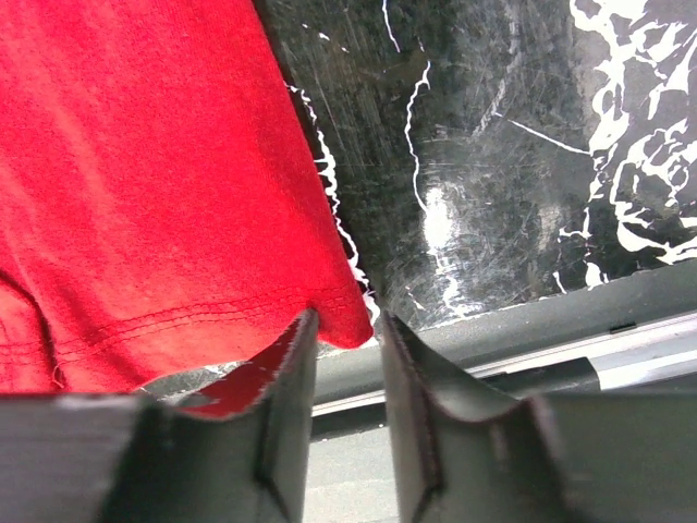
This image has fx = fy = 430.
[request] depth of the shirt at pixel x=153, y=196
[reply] I'd say 12.9 cm.
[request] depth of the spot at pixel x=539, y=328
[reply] The spot at pixel x=539, y=328 sits about 18.2 cm away.
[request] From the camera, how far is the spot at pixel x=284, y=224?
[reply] It's about 13.4 cm away.
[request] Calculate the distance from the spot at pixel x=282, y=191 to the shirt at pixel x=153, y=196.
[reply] About 4.0 cm apart.
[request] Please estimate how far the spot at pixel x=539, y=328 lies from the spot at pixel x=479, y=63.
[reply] 11.5 cm or so.
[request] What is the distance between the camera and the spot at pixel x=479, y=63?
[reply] The spot at pixel x=479, y=63 sits about 11.5 cm away.
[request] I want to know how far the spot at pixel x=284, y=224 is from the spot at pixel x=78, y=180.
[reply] Estimated: 6.3 cm.
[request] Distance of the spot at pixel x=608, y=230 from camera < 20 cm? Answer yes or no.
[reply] Yes.
